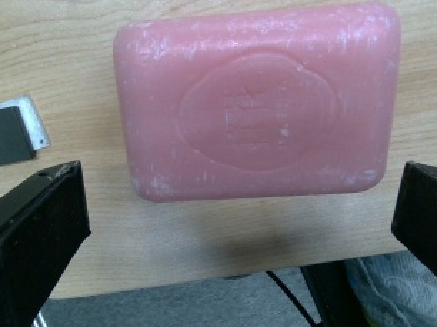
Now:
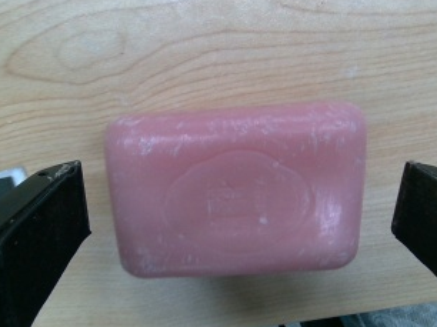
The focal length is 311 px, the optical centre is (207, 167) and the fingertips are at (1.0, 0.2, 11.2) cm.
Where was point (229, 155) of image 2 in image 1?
[249, 58]
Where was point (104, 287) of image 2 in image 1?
[115, 226]
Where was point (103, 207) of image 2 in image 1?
[112, 139]
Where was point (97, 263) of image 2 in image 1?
[107, 200]
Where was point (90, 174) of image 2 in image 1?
[100, 103]
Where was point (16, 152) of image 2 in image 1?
[22, 79]
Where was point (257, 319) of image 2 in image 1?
[272, 260]
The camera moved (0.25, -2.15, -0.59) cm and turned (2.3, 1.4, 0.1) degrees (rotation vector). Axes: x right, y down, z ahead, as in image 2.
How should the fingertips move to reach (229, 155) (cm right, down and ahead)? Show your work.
Same point in image 1: (249, 58)
Lens distortion: small
Corrected for the turn = (249, 58) rotated by (-2.3, -1.4, -0.1) degrees = (241, 72)
Parallax in y = 72 - 155 = -83 px
Pixels from centre = 72 - 167 = -95 px
Depth = (focal length · move down - pixels from centre · move ahead) / parallax = (311 · (-2.15) - (-95) · (-0.59)) / (-83) = (-668.65 - 56.05) / (-83) = -724.7 / (-83) = 8.7 cm
Right of the camera = (x - centre x) · depth / focal length = (229 - 207) · 8.7 / 311 = 0.6 cm
Down from the camera = (y - centre y) · depth / focal length = (155 - 167) · 8.7 / 311 = -0.3 cm
From the fingertips = (right, down, depth) - fingertips = (0.6, -0.3, 8.7) - (1.0, 0.2, 11.2) = (-0.4, -0.5, -2.5) cm
If I closed now, would that point be between the fingertips? maybe
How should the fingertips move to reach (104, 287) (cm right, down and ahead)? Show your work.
Same point in image 1: (115, 226)
Lens distortion: small
Corrected for the turn = (115, 226) rotated by (-2.3, -1.4, -0.1) degrees = (106, 240)
Parallax in y = 240 - 287 = -47 px
Pixels from centre = 240 - 167 = 73 px
Depth = (focal length · move down - pixels from centre · move ahead) / parallax = (311 · (-2.15) - 73 · (-0.59)) / (-47) = (-668.65 - (-43.07)) / (-47) = -625.58 / (-47) = 13.3 cm
Right of the camera = (x - centre x) · depth / focal length = (104 - 207) · 13.3 / 311 = -4.4 cm
Down from the camera = (y - centre y) · depth / focal length = (287 - 167) · 13.3 / 311 = 5.1 cm
From the fingertips = (right, down, depth) - fingertips = (-4.4, 5.1, 13.3) - (1.0, 0.2, 11.2) = (-5.4, 4.9, 2.1) cm
If I closed now, would that point be between the fingertips? no
